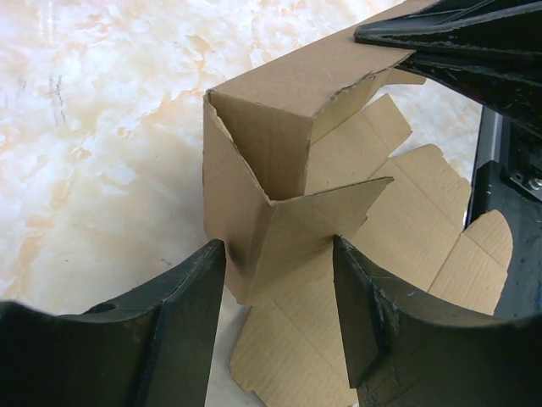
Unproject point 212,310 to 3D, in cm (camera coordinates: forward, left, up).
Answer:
(12.0, 2.3, -3.9)

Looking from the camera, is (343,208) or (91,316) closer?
(91,316)

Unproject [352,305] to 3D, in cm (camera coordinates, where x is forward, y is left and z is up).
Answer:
(10.6, -2.5, -3.2)

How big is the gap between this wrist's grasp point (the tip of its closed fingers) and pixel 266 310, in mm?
63

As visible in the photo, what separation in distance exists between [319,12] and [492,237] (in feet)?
0.93

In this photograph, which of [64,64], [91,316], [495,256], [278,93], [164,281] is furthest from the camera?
[495,256]

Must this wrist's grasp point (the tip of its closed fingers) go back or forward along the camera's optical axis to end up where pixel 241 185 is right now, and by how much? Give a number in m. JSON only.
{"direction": "back", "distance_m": 0.034}

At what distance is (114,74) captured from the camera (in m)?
0.23

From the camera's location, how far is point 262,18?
31.1 cm

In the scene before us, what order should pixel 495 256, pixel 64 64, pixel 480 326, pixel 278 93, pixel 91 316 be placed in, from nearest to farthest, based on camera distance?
pixel 480 326, pixel 91 316, pixel 278 93, pixel 64 64, pixel 495 256

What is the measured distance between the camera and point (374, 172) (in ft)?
0.90

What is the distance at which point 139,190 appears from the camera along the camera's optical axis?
198mm

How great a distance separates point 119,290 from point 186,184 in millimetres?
74

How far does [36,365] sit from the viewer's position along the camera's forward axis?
4.0 cm

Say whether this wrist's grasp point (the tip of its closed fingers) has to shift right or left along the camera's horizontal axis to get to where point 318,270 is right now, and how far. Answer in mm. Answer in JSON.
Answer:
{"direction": "right", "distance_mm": 20}

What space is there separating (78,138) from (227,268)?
0.411ft

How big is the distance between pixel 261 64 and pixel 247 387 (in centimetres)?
24.4

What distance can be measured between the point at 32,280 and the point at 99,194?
0.05 meters

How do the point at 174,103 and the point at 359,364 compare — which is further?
the point at 174,103

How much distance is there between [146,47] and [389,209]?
0.23 metres

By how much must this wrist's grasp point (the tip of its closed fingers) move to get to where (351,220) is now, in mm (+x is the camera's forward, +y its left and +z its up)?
(-11, -31, 12)

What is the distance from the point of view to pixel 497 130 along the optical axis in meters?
0.38

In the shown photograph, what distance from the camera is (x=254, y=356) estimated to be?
0.18 meters

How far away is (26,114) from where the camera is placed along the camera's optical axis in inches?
7.56

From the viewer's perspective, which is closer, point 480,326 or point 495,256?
point 480,326

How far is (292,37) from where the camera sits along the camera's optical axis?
0.32m

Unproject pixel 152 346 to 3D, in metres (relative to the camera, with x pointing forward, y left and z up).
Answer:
(0.066, 0.025, -0.028)
